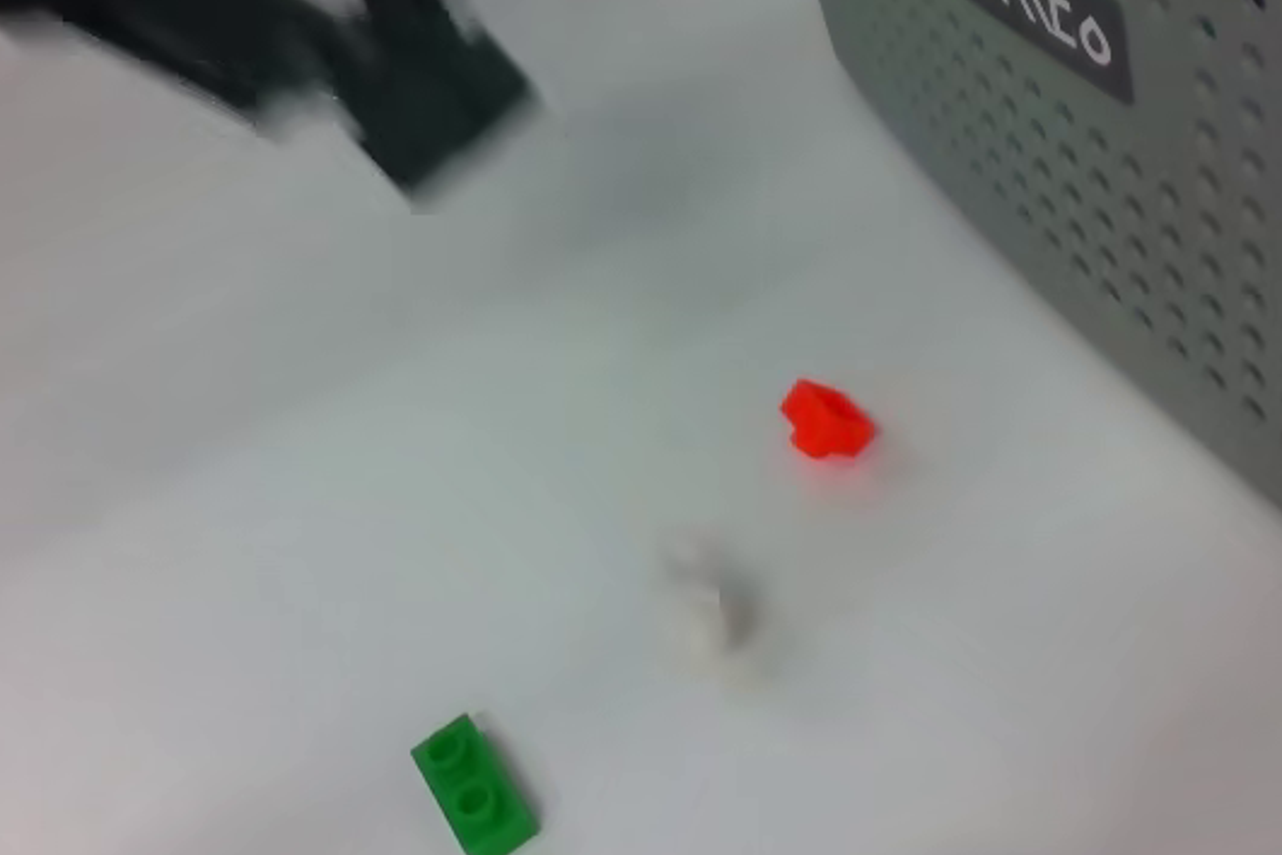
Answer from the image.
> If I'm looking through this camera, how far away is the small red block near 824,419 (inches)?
Approximately 14 inches
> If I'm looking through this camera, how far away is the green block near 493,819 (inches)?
Approximately 12 inches
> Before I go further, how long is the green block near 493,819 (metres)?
Approximately 0.03 metres
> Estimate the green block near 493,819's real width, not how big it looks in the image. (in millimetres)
Approximately 16 millimetres
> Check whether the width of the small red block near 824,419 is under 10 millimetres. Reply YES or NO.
NO
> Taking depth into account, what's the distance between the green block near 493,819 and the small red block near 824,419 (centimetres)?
Approximately 12 centimetres
